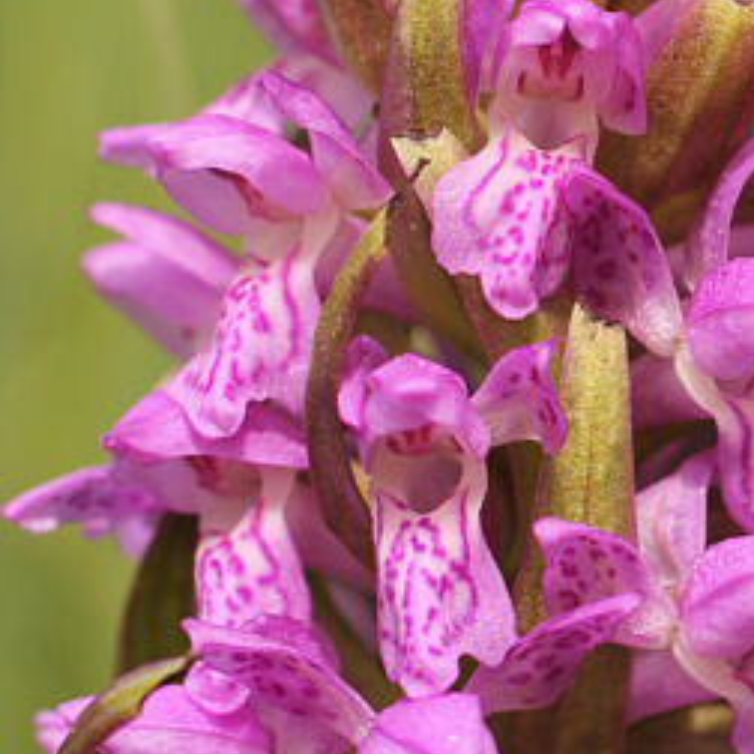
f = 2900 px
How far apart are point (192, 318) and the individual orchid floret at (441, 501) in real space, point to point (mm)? 22 mm
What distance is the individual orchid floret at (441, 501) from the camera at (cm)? 13.1 cm
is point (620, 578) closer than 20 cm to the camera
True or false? true
